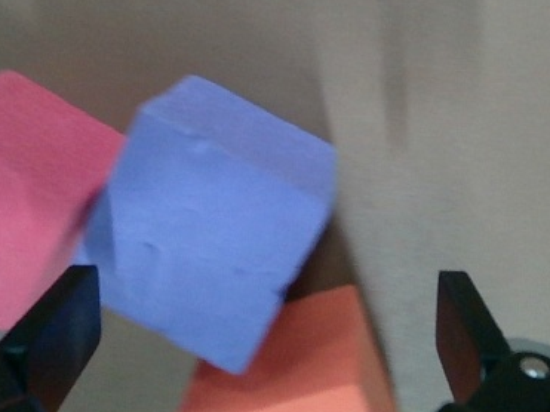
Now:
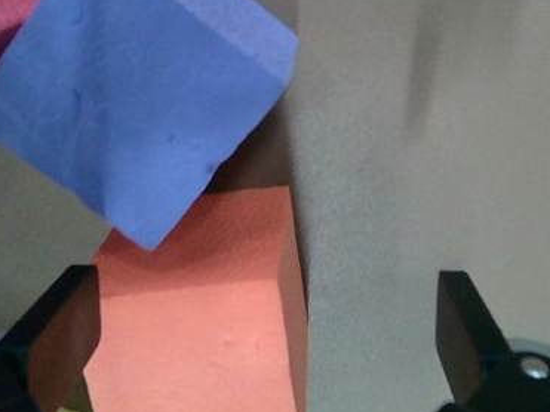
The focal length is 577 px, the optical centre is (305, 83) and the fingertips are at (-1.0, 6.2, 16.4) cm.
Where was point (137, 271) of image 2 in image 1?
[230, 394]
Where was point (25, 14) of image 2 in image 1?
[100, 182]
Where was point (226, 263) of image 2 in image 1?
[309, 372]
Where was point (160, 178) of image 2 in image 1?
[235, 308]
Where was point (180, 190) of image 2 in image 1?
[253, 315]
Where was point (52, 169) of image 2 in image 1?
[141, 315]
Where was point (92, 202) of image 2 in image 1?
[179, 339]
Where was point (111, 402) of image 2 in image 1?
out of view
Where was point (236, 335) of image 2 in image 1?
out of view
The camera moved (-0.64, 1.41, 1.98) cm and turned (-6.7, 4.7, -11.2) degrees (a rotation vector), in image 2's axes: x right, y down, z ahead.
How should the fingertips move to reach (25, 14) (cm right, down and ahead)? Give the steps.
In image 1: (100, 182)
Lens distortion: small
With the camera's turn undone = (100, 182) rotated by (6.7, -4.7, 11.2) degrees = (38, 69)
Shift in y = 69 - 14 = 55 px
Pixels from centre = 69 - 83 = -14 px
Depth = (focal length × move down - pixels from centre × move ahead) / shift = (577 × 1.41 - (-14) × 1.98) / 55 = (813.57 - (-27.72)) / 55 = 841.29 / 55 = 15.3 cm
Right of the camera = (x - centre x) × depth / focal length = (25 - 305) × 15.3 / 577 = -7.4 cm
Down from the camera = (y - centre y) × depth / focal length = (14 - 83) × 15.3 / 577 = -1.8 cm
Offset = (right, down, depth) - fingertips = (-7.4, -1.8, 15.3) - (-1.0, 6.2, 16.4) = (-6.4, -8.0, -1.1) cm
Would closing now pinch that exact spot? no
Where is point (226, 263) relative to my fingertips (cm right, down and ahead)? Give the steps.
In image 1: (309, 372)
Lens distortion: small, but the shift is too small to rely on once the turn is undone
Depth by eye ≈ 16.1 cm
Right of the camera = (x - centre x) × depth / focal length = (226 - 305) × 16.1 / 577 = -2.2 cm
Down from the camera = (y - centre y) × depth / focal length = (263 - 83) × 16.1 / 577 = 5.0 cm
Offset = (right, down, depth) - fingertips = (-2.2, 5.0, 16.1) - (-1.0, 6.2, 16.4) = (-1.2, -1.2, -0.3) cm
Would closing now pinch that exact spot? maybe
